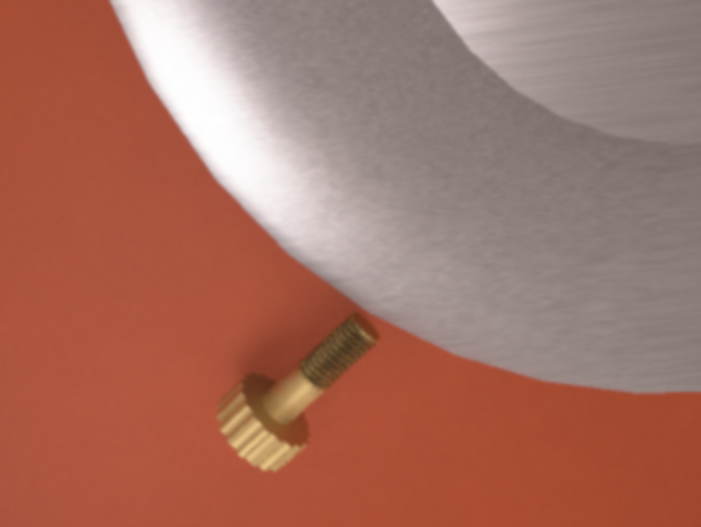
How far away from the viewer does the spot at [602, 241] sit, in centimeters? 12.8 centimeters
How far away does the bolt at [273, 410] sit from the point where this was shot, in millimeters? 136 millimeters
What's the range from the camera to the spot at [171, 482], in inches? 6.2 inches
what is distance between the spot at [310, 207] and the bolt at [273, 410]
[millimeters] 44 millimeters
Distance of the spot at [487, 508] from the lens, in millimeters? 165 millimeters
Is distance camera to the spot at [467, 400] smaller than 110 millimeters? nope
